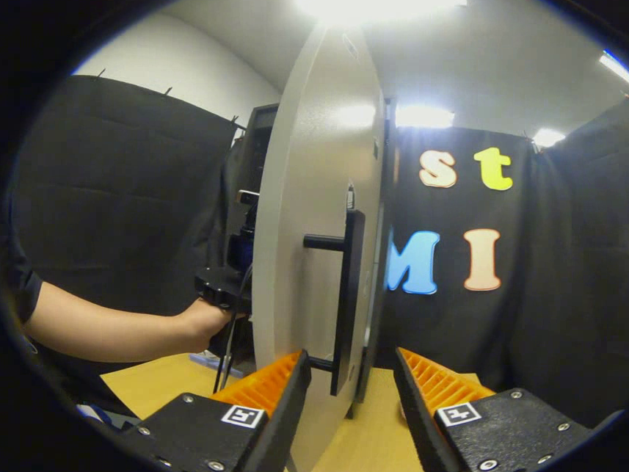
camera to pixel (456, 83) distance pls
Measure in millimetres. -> 930 millimeters
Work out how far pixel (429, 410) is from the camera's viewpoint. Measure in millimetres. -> 60 millimeters
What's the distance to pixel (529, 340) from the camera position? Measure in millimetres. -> 518 millimeters
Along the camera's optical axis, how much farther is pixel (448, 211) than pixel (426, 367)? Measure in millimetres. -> 795 millimeters
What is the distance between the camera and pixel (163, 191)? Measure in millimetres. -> 691 millimeters
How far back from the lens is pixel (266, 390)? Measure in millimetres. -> 86 millimeters
